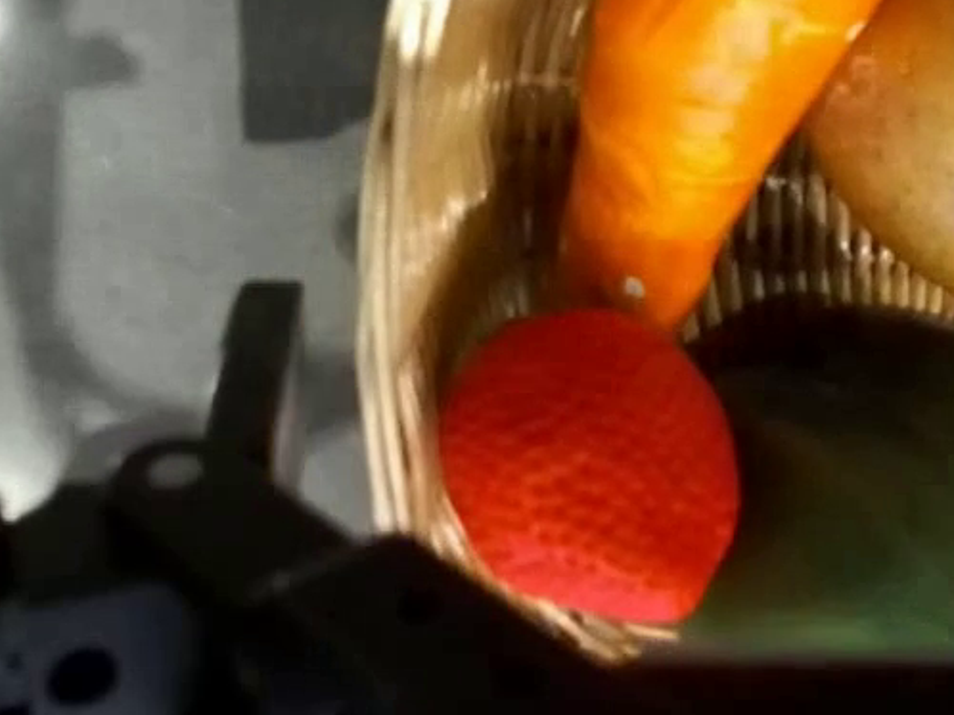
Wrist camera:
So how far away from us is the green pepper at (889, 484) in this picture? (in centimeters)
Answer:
20 cm.
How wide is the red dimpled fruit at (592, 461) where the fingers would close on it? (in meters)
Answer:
0.04 m.
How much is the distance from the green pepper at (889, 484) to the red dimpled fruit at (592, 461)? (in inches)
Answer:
2 in.
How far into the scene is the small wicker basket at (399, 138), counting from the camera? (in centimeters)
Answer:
18 cm.
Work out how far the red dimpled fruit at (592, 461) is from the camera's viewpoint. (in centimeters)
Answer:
19 cm.
